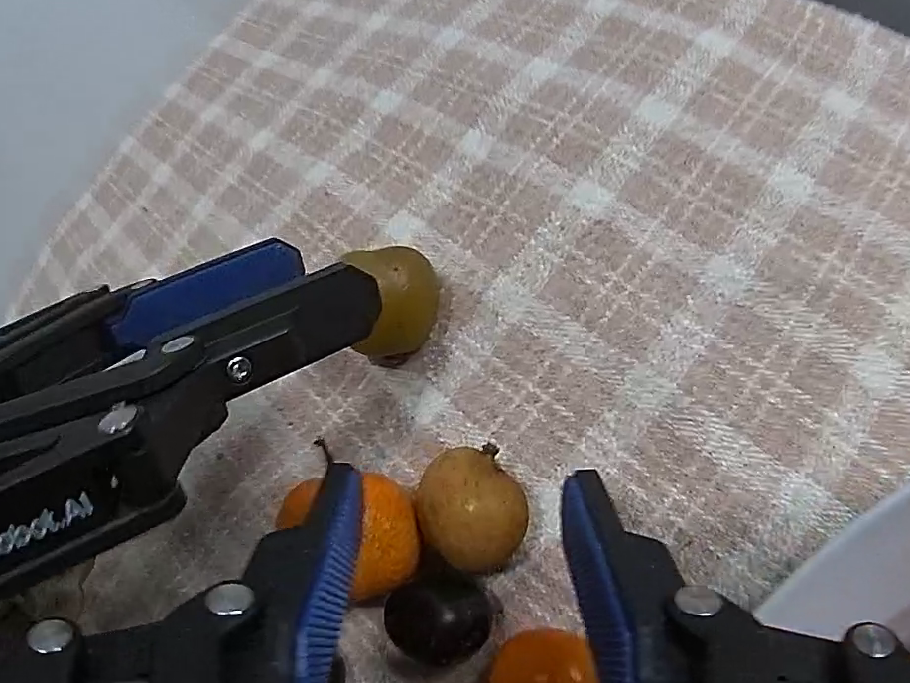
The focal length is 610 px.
Which of the tan loquat-like fruit at (474,509) or the dark plum would a wiper moving downward from the image's top border reach sooner?
Answer: the tan loquat-like fruit
Treating the image as a 2D array with row 0 at the bottom, is the dark plum in a lower-numbered row than the tan loquat-like fruit at (474,509)?
Answer: yes
